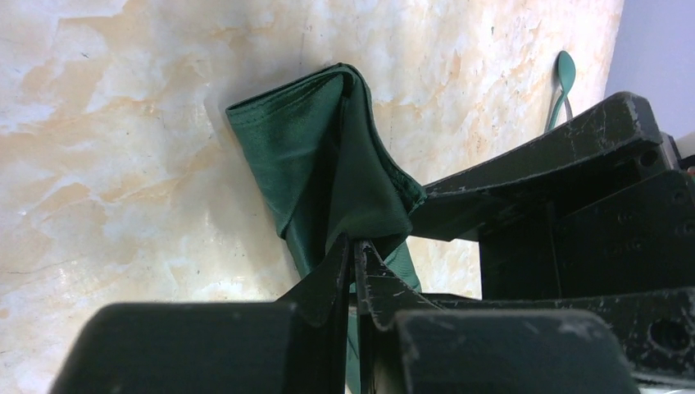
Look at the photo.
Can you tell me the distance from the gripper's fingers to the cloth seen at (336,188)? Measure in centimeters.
2.6 centimeters
